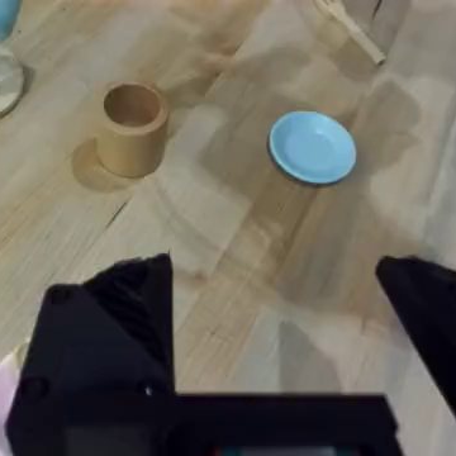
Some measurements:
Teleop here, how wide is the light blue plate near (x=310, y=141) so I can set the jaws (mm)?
79
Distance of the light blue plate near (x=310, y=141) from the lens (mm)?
424
